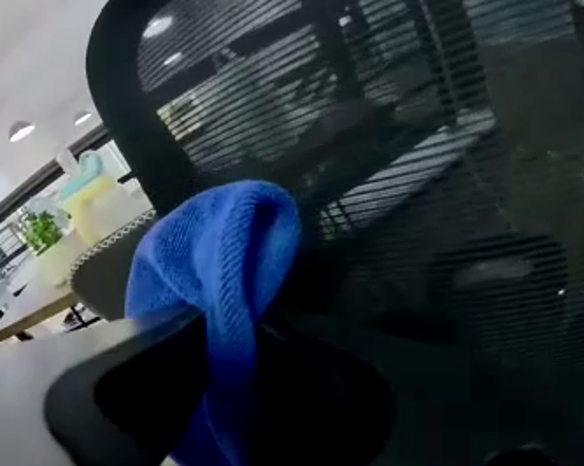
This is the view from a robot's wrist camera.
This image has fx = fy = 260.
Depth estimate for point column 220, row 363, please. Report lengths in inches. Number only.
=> 3.7
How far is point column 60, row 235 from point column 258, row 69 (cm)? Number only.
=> 56.4
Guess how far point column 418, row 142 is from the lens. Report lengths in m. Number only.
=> 0.130
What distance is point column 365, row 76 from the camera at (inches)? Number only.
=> 4.8
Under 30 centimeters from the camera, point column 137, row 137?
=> yes
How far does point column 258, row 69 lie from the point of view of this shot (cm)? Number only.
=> 13.3
